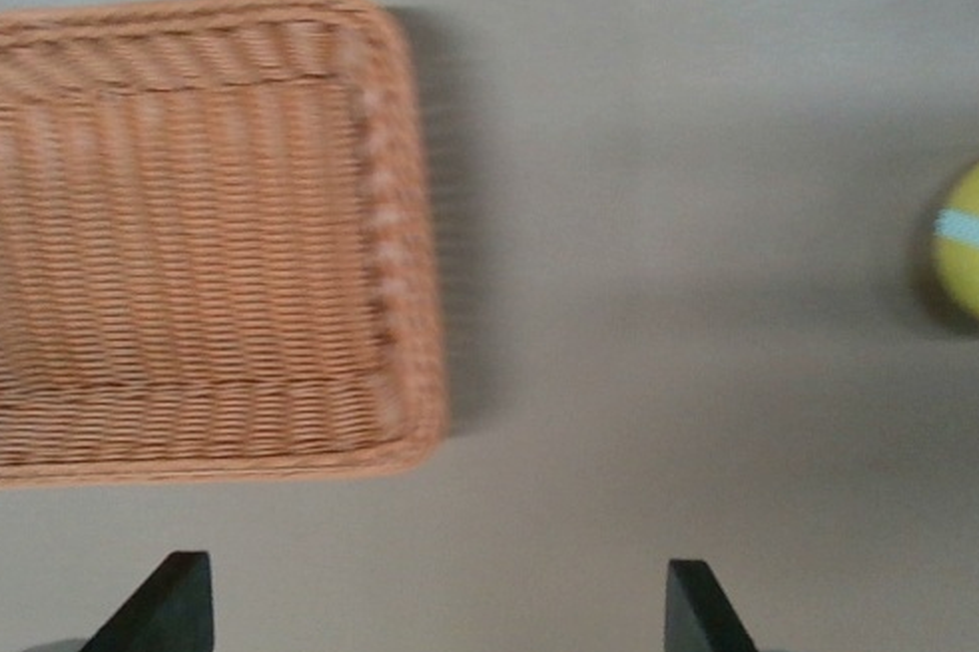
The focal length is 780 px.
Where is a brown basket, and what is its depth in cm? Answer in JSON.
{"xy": [138, 250], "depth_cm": 44.6}
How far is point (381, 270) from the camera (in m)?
0.437
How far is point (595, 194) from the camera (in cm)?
43.3
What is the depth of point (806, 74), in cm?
41.1
